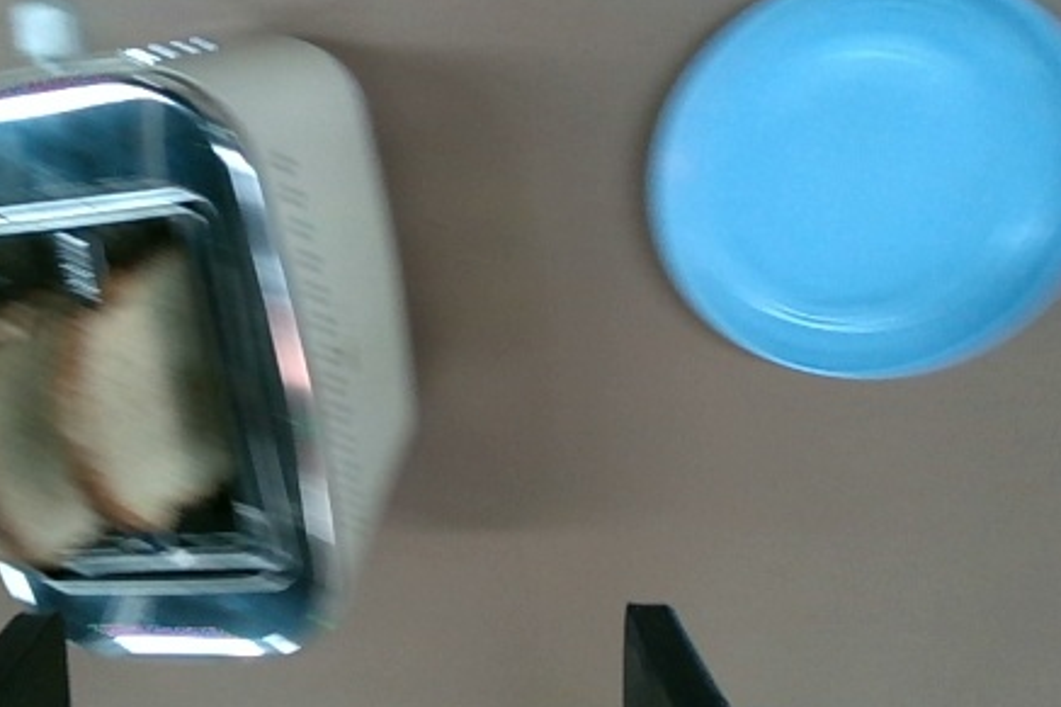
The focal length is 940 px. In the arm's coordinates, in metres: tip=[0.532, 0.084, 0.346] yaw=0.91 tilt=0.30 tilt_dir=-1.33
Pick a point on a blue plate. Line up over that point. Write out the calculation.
Blue plate: pixel (880, 173)
Going straight down, the gripper lands at: (518, 174)
Gap right in the image ~ 0.176 m
Gap up in the image ~ 0.007 m
Image right, in the arm's axes = (cos(yaw), sin(yaw)) = (cos(0.91), sin(0.91)) = (0.614, 0.790)
Image up, in the arm's axes = (-sin(yaw), cos(yaw)) = (-0.790, 0.614)
Move = gap right * image right + gap up * image up = 0.176 * (0.614, 0.790) + 0.007 * (-0.790, 0.614) = (0.103, 0.143) m
New position = tip + move = (0.532, 0.084) + (0.103, 0.143) = (0.635, 0.227) m
Distance to move = sqrt(0.103**2 + 0.143**2) = 0.176 m
Lined up already (within 0.02 m)? 0.176 >= 0.02, so no
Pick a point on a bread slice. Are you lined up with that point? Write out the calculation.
Bread slice: pixel (137, 380)
Going straight down, the gripper lands at: (518, 174)
Gap right in the image ~ -0.121 m
Gap up in the image ~ -0.033 m
Image right, in the arm's axes = (cos(yaw), sin(yaw)) = (cos(0.91), sin(0.91)) = (0.614, 0.790)
Image up, in the arm's axes = (-sin(yaw), cos(yaw)) = (-0.790, 0.614)
Move = gap right * image right + gap up * image up = -0.121 * (0.614, 0.790) + (-0.033) * (-0.790, 0.614) = (-0.048, -0.116) m
New position = tip + move = (0.532, 0.084) + (-0.048, -0.116) = (0.484, -0.032) m
Distance to move = sqrt((-0.048)**2 + (-0.116)**2) = 0.126 m
Lined up (within 0.02 m)? 0.126 >= 0.02, so no
